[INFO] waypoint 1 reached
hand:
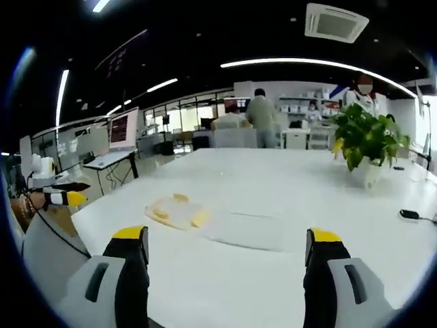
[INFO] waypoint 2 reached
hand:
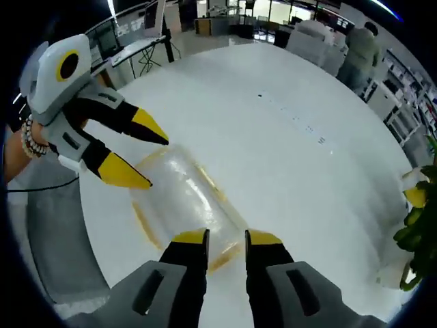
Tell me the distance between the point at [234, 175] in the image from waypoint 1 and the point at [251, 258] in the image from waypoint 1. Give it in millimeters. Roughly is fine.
The distance separating the point at [234, 175] in the image from waypoint 1 and the point at [251, 258] in the image from waypoint 1 is roughly 436 millimetres.
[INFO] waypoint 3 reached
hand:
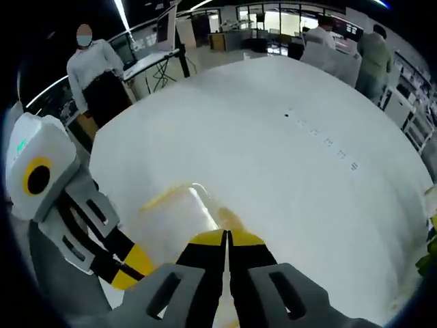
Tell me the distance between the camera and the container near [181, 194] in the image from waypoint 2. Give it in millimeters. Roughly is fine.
Relative to the camera, the container near [181, 194] in the image from waypoint 2 sits at a depth of 248 millimetres.
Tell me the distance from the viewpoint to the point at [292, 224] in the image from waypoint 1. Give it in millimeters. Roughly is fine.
From where the picture was taken, the point at [292, 224] in the image from waypoint 1 is about 301 millimetres away.
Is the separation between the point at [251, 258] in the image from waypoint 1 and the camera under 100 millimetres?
no
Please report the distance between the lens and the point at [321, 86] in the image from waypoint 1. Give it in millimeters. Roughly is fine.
The point at [321, 86] in the image from waypoint 1 is at a depth of 4179 millimetres.
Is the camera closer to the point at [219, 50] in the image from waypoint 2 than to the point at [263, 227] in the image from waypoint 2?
no
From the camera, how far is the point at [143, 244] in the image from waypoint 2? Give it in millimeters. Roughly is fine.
The distance from the camera to the point at [143, 244] in the image from waypoint 2 comes out to 203 millimetres.
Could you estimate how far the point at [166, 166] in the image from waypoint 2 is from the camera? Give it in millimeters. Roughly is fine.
The point at [166, 166] in the image from waypoint 2 appears at a camera distance of 275 millimetres.
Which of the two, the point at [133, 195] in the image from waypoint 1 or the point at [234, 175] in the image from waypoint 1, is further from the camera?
Of the two, the point at [133, 195] in the image from waypoint 1 and the point at [234, 175] in the image from waypoint 1, the farther is the point at [234, 175] in the image from waypoint 1.
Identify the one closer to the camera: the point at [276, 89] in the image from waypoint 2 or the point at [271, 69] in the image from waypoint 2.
In the depth comparison of the point at [276, 89] in the image from waypoint 2 and the point at [271, 69] in the image from waypoint 2, the closer one is the point at [276, 89] in the image from waypoint 2.
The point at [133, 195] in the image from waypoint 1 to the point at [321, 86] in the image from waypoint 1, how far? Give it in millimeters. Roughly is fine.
The distance from the point at [133, 195] in the image from waypoint 1 to the point at [321, 86] in the image from waypoint 1 is 6535 millimetres.
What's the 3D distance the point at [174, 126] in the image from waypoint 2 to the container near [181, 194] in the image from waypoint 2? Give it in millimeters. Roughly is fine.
Taking depth into account, the point at [174, 126] in the image from waypoint 2 and the container near [181, 194] in the image from waypoint 2 are 169 millimetres apart.
